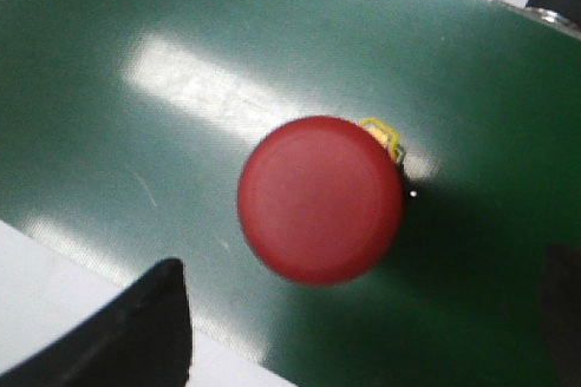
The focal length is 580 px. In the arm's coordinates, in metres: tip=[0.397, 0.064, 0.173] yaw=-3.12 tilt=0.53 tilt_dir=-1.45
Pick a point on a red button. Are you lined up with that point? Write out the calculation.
Red button: at (319, 194)
Spot straight below the gripper: (386, 273)
Error right in the image ≈ -0.011 m
Error up in the image ≈ 0.020 m
Image right, in the arm's axes = (cos(yaw), sin(yaw)) = (cos(-3.12), sin(-3.12)) = (-1.000, -0.022)
Image up, in the arm's axes = (-sin(yaw), cos(yaw)) = (0.022, -1.000)
Move = error right * image right + error up * image up = -0.011 * (-1.000, -0.022) + 0.020 * (0.022, -1.000) = (0.011, -0.020) m
Goal = tip + move = (0.397, 0.064) + (0.011, -0.020) = (0.408, 0.044) m
Distance to move = sqrt(0.011^2 + (-0.020)^2) = 0.023 m
Lined up (within 0.02 m)? 0.023 >= 0.02, so no
